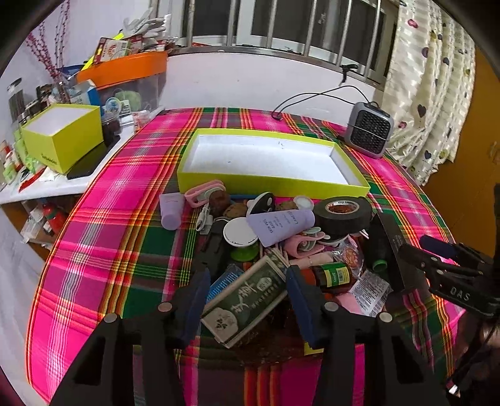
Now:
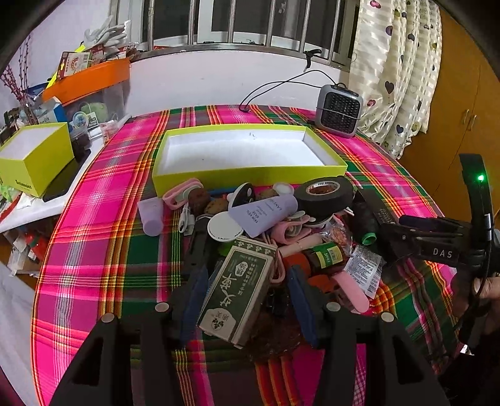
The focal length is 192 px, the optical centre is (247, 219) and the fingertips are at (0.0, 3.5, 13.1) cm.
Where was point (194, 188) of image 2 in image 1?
[216, 190]
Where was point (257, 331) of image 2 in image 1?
[253, 338]
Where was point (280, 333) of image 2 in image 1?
[275, 343]
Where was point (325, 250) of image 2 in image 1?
[334, 269]
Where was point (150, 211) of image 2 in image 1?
[171, 206]
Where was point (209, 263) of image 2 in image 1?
[220, 265]
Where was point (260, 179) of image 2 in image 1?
[282, 190]
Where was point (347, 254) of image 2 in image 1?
[355, 276]
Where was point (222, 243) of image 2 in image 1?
[235, 248]
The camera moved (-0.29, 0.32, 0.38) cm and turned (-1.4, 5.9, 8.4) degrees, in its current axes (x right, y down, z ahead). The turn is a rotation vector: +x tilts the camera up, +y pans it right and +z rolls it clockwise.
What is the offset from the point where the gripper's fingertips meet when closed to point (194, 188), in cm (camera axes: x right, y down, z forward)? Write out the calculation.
In image 1: (216, 190)
Lens distortion: small
Without the rotation = (216, 190) rotated by (1.4, -5.9, -8.4) degrees = (191, 191)
Shift in x = 191 - 194 = -3 px, too small to triangulate
Depth ≈ 19.8 cm
Right of the camera ≈ -5.7 cm
Down from the camera ≈ -3.2 cm
From the fingertips = (right, down, depth) - fingertips = (-5.7, -3.2, 19.8) - (0.0, 3.5, 13.1) = (-5.7, -6.7, 6.7) cm
If I closed now, would that point be between the fingertips? no
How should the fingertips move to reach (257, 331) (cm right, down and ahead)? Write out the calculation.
In image 1: (253, 338)
Lens distortion: too large to triangulate
Depth ≈ 12.6 cm
Right of the camera ≈ 0.7 cm
Down from the camera ≈ 8.4 cm
From the fingertips = (right, down, depth) - fingertips = (0.7, 8.4, 12.6) - (0.0, 3.5, 13.1) = (0.7, 4.9, -0.5) cm
If I closed now, would that point be between the fingertips? no
